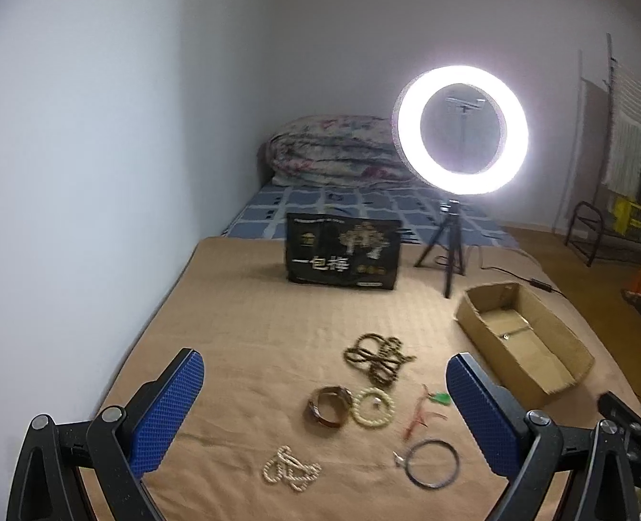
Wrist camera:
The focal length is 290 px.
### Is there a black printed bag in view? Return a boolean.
true

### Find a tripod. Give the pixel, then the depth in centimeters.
(454, 237), 58.7 centimetres

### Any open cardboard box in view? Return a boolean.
true

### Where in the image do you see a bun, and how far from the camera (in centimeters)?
not in the image

